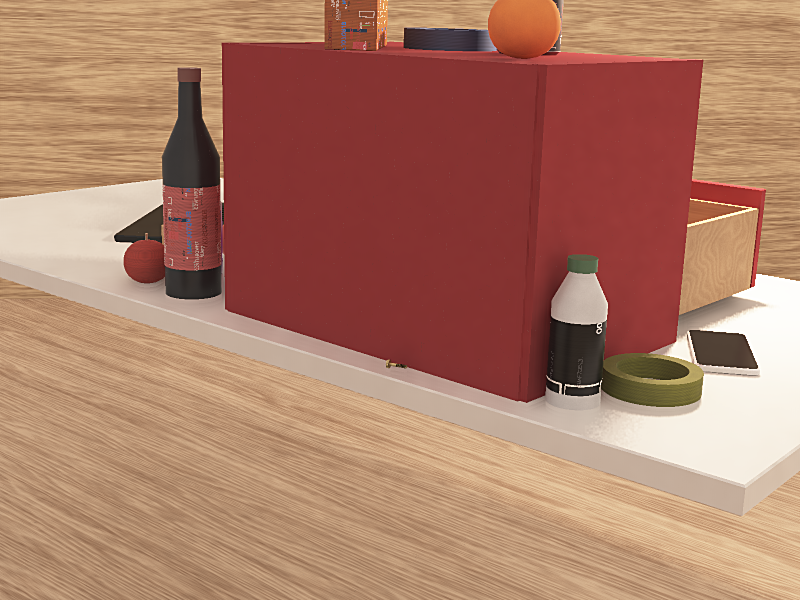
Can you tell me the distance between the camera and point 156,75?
373.9 centimetres

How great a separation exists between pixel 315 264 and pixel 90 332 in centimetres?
237.1

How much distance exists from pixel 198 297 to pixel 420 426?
54.84 inches

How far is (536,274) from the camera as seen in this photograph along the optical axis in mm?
1092

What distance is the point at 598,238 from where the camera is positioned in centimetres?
116.6

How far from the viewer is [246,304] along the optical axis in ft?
4.582

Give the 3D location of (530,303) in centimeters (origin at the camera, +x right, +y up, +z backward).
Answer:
(13.0, -0.3, -109.9)

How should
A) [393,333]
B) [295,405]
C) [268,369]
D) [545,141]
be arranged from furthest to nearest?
[268,369]
[295,405]
[393,333]
[545,141]

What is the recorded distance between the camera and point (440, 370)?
119.2 centimetres

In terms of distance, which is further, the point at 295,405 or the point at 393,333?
the point at 295,405

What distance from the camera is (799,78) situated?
4.130 meters

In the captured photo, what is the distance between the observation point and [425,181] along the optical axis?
1160 mm

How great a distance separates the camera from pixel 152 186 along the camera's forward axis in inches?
92.62

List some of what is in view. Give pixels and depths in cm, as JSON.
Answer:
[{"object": "phone", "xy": [722, 352], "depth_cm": 128.4}]

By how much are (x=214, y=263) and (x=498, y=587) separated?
903 mm

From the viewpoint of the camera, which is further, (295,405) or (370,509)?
(295,405)

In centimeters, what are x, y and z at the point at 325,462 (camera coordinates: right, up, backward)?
(-17.2, -37.6, -255.7)

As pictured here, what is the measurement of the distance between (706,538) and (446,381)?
126.7cm
